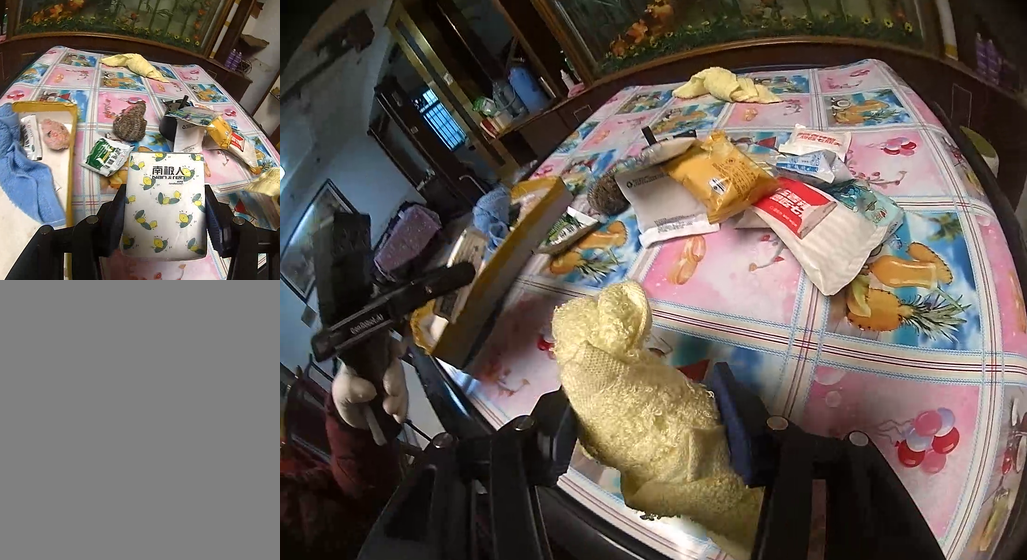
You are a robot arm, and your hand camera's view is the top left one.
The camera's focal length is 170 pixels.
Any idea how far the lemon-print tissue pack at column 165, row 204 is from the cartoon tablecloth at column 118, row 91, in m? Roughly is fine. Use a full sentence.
Going straight from the lemon-print tissue pack at column 165, row 204 to the cartoon tablecloth at column 118, row 91 covers 0.36 metres.
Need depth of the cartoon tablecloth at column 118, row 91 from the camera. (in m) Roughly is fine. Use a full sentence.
Along the camera's viewing axis, the cartoon tablecloth at column 118, row 91 is 0.40 metres out.
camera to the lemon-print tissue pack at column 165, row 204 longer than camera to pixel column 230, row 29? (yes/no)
No
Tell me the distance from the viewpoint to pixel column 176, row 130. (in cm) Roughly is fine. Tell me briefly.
Pixel column 176, row 130 is at a depth of 29 centimetres.
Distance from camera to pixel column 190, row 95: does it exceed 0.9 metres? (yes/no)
No
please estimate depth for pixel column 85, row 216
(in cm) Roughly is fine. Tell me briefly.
The depth of pixel column 85, row 216 is 17 centimetres.
